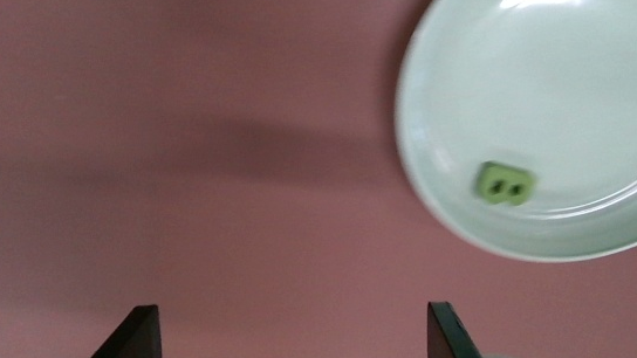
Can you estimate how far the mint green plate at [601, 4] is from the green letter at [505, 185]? I get 11 centimeters.
